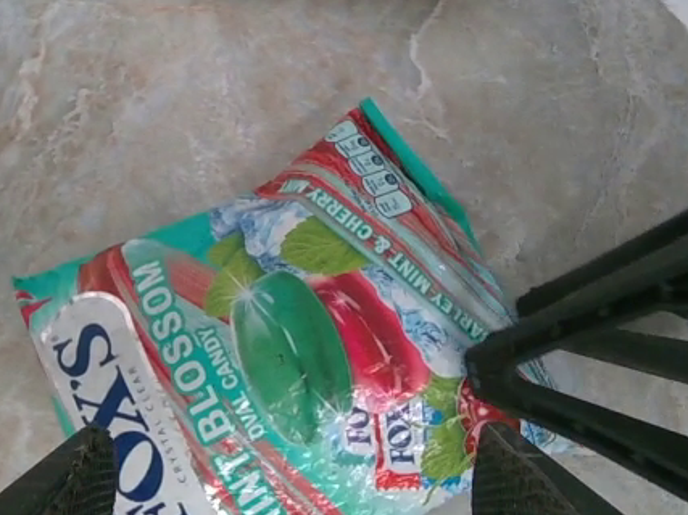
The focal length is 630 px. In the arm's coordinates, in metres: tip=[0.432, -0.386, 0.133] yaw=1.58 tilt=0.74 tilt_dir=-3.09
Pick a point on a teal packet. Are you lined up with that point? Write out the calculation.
Teal packet: at (263, 350)
Spot straight below the gripper: (307, 436)
Offset right in the picture: about -0.013 m
Offset up in the picture: about 0.024 m
Picture right, in the arm's axes = (cos(yaw), sin(yaw)) = (cos(1.58), sin(1.58)) = (-0.009, 1.000)
Picture up, in the arm's axes = (-sin(yaw), cos(yaw)) = (-1.000, -0.009)
Move = offset right * picture right + offset up * picture up = -0.013 * (-0.009, 1.000) + 0.024 * (-1.000, -0.009) = (-0.024, -0.013) m
New position = tip + move = (0.432, -0.386) + (-0.024, -0.013) = (0.408, -0.399) m
Distance to move = sqrt((-0.024)^2 + (-0.013)^2) = 0.027 m
Lined up (within 0.02 m)? 0.027 >= 0.02, so no
